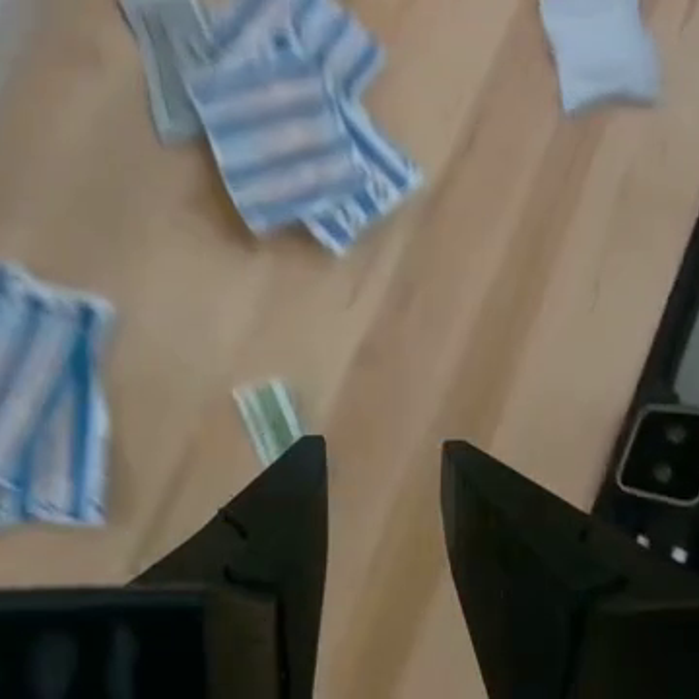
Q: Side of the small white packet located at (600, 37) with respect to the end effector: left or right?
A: right
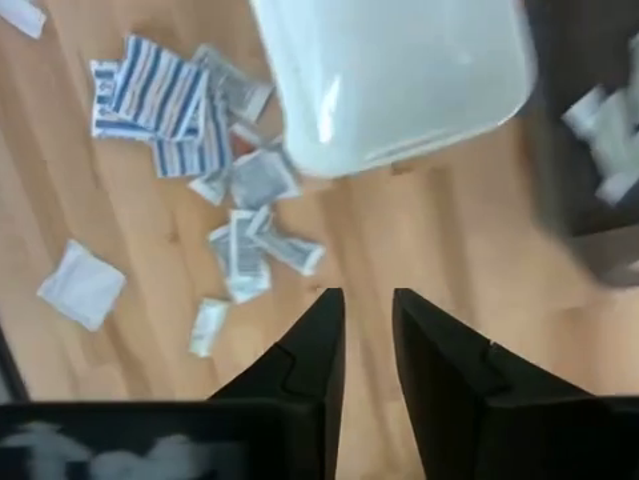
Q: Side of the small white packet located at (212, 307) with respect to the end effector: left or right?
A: left
